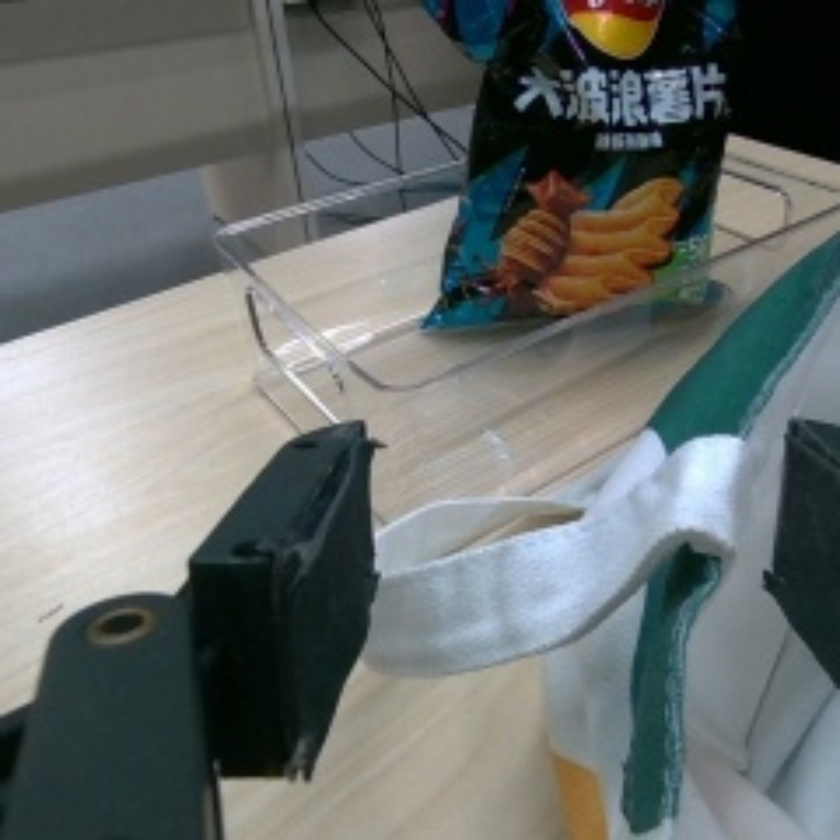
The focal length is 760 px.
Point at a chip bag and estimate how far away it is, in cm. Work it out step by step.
Position in the image: (582, 222)
Edge pixels: (470, 164), (719, 164)
Size in pixels = 719 - 470 = 249 px
Actual size ≈ 11.5 cm
Distance from the camera = focal length · actual size / size in pixels = 760 · 11.5 / 249 = 35.1 cm
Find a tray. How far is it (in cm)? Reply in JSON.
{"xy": [561, 379], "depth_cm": 37.0}
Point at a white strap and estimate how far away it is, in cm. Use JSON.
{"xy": [484, 603], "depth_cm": 12.2}
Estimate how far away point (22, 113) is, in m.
1.232
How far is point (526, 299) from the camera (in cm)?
37.0
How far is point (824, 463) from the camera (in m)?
0.091
